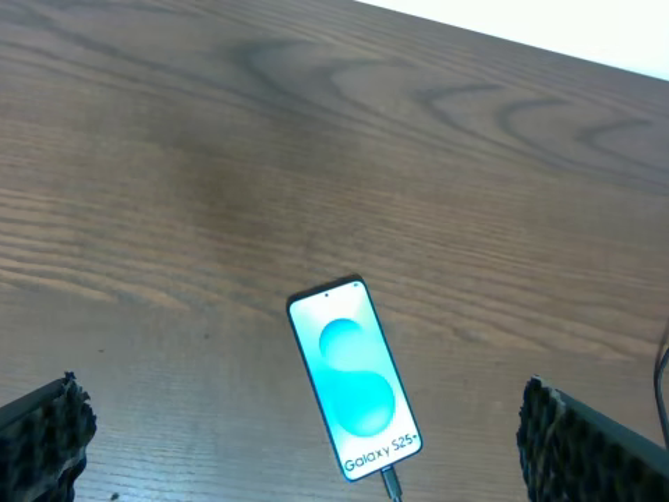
Work out how far the point at (349, 363) is from the camera's viewpoint.
Answer:
391 mm from the camera.
Any idea how far the point at (307, 215) is from the point at (195, 25)?
Answer:
I get 220 mm.
Guess how far the point at (307, 215) is from the lens.
Answer:
The depth is 424 mm.
Distance of the point at (620, 322) from camera < 1100 mm? True or false?
Answer:
true
Could you figure out which of the point at (195, 25) and the point at (658, 282) is farther away?
Answer:
The point at (658, 282), I'd say.
